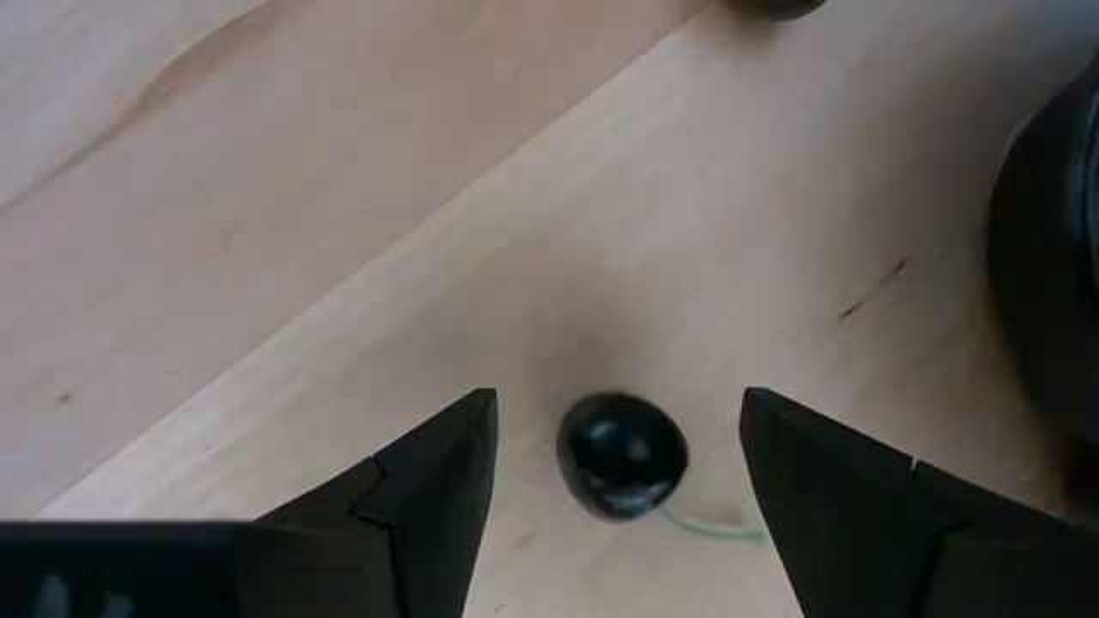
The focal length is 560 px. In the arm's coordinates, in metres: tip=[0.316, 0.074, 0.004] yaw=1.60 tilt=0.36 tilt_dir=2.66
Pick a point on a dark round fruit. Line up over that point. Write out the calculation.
Dark round fruit: at (622, 455)
Spot straight below the gripper: (605, 411)
Offset right in the image ≈ 0.003 m
Offset up in the image ≈ -0.008 m
Image right, in the arm's axes = (cos(yaw), sin(yaw)) = (cos(1.60), sin(1.60)) = (-0.029, 1.000)
Image up, in the arm's axes = (-sin(yaw), cos(yaw)) = (-1.000, -0.029)
Move = offset right × image right + offset up × image up = 0.003 × (-0.029, 1.000) + (-0.008) × (-1.000, -0.029) = (0.008, 0.003) m
Target = tip + move = (0.316, 0.074) + (0.008, 0.003) = (0.324, 0.077) m
Length of the move = √(0.008² + 0.003²) = 0.009 m
Lined up already (within 0.02 m)? 0.009 < 0.02, so yes
